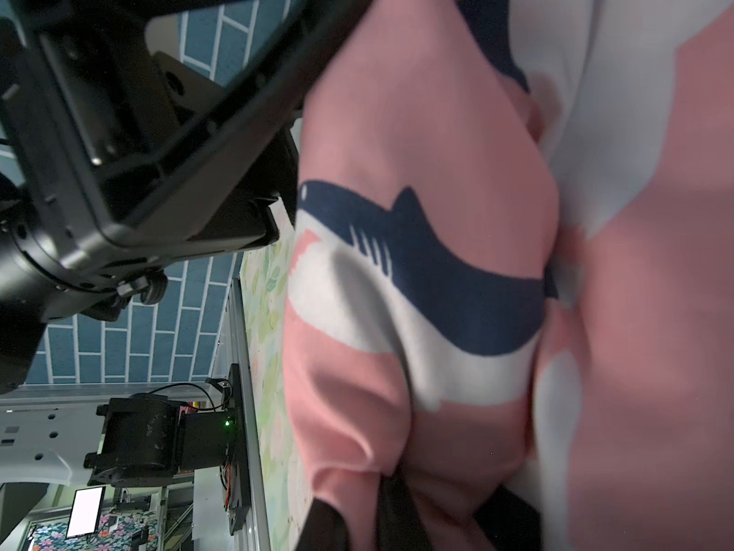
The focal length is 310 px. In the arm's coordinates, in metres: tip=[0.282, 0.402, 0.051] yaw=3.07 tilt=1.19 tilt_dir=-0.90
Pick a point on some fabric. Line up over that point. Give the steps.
Fabric: at (475, 211)
Where the gripper would land: (425, 447)
Gap right in the picture ≈ 0.054 m
Gap up in the picture ≈ 0.053 m
Picture right, in the arm's axes = (cos(yaw), sin(yaw)) = (cos(3.07), sin(3.07)) = (-0.997, 0.072)
Picture up, in the arm's axes = (-sin(yaw), cos(yaw)) = (-0.072, -0.997)
Move = gap right · picture right + gap up · picture up = 0.054 · (-0.997, 0.072) + 0.053 · (-0.072, -0.997) = (-0.058, -0.049) m
New position = tip + move = (0.282, 0.402) + (-0.058, -0.049) = (0.224, 0.353) m
Distance to move = √((-0.058)² + (-0.049)²) = 0.076 m
Already lined up (within 0.02 m)? 0.076 ≥ 0.02, so no
